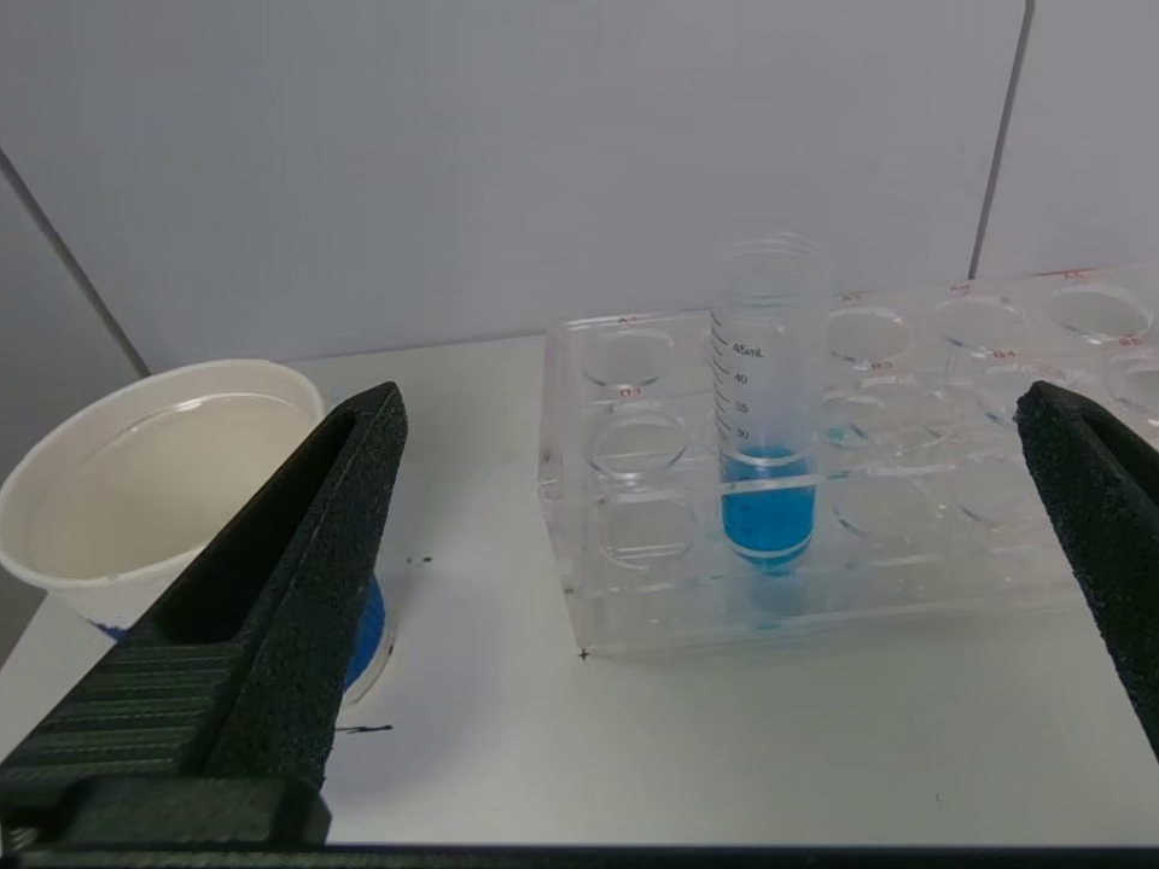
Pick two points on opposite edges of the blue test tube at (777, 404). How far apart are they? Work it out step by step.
Actual size: about 2.8 cm
Edge pixels: (712, 401), (820, 407)
Apparent size = sqrt((820 - 712)^2 + (407 - 401)^2) = 108 px
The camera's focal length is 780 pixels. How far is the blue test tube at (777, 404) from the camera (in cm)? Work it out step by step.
Distance = focal length * actual size / apparent size = 780 * 2.8 / 108 = 20.2 cm
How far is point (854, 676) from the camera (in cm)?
24.9
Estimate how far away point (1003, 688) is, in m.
0.241
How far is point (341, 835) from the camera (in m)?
0.228
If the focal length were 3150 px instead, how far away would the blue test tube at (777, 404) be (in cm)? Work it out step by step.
Distance = focal length * actual size / apparent size = 3150 * 2.8 / 108 = 81.7 cm
